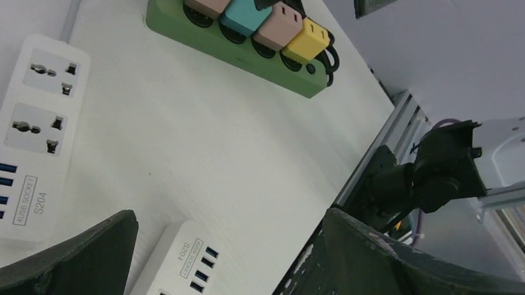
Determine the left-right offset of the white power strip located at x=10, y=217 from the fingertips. Left by 5.5 in.
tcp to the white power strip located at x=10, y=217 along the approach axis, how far 1.2 in.
